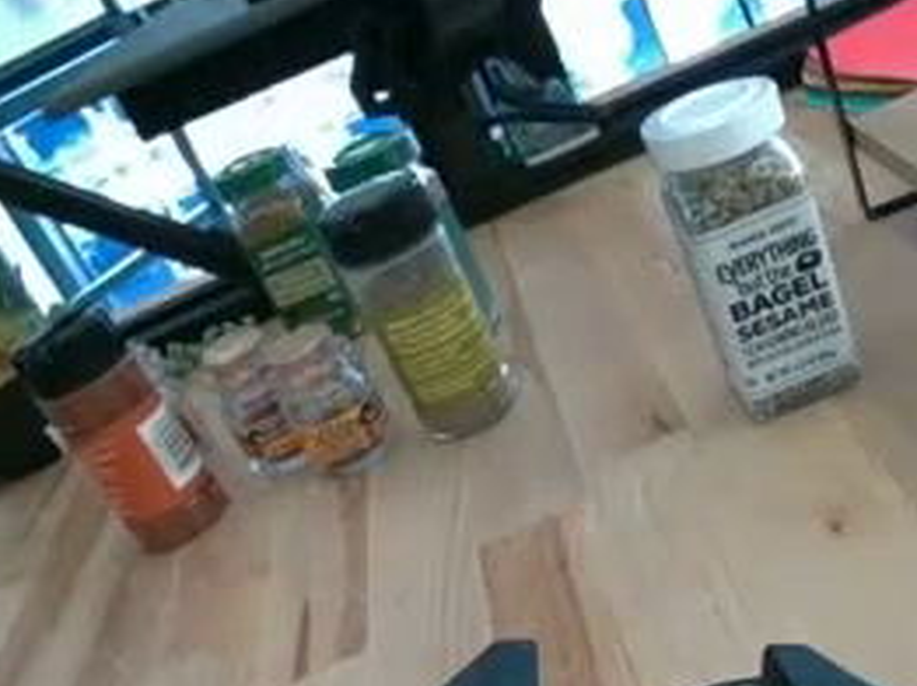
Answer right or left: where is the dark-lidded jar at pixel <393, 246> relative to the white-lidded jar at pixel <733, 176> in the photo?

left

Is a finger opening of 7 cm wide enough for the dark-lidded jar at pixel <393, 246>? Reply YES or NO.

YES.

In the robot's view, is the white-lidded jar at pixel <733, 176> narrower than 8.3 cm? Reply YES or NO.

YES.

